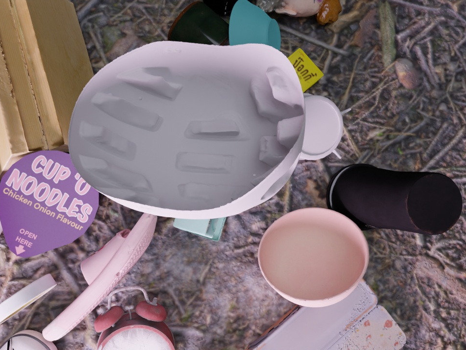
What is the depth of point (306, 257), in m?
0.610
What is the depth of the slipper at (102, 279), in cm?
61.1
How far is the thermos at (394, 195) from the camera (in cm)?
61.8
